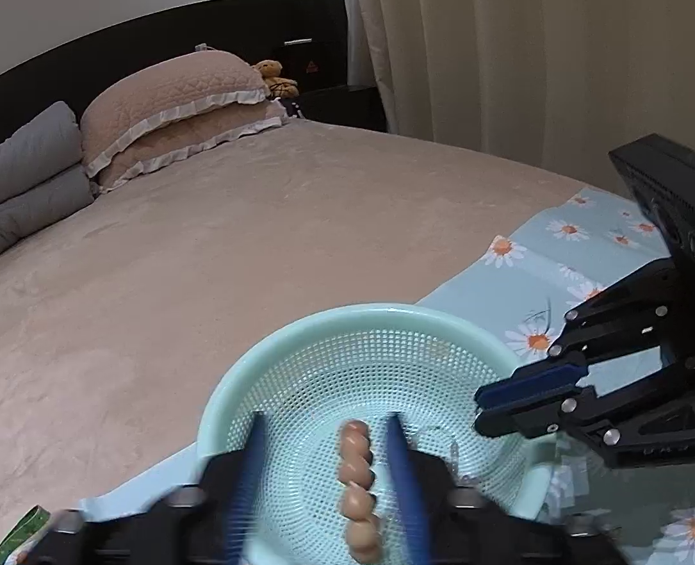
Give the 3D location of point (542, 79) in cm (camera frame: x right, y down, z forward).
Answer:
(61.9, -65.6, 102.5)

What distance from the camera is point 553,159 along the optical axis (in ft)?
3.727

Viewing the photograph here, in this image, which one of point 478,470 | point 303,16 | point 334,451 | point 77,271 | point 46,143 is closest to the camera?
point 478,470

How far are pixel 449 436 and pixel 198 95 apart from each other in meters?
1.225

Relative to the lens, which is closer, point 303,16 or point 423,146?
point 423,146

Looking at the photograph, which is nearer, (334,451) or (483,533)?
(483,533)

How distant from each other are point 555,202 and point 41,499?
80.4 centimetres

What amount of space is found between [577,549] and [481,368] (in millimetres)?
205

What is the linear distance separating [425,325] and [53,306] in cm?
57.4

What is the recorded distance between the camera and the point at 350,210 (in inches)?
24.01

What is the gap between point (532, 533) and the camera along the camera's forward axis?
0.070 metres

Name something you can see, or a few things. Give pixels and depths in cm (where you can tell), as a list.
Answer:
- brown bead bracelet [359,491]
- mint green perforated basket [260,356]: 26.4 cm
- cloth [548,266]: 41.3 cm
- green ribbon [14,541]

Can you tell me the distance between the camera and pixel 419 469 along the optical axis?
0.095 meters

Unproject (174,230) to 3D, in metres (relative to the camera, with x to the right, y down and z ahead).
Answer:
(-0.308, -0.100, 0.660)

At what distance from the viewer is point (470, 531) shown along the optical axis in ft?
0.230

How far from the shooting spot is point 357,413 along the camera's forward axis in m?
0.307

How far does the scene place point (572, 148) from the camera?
1051mm

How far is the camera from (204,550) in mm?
60
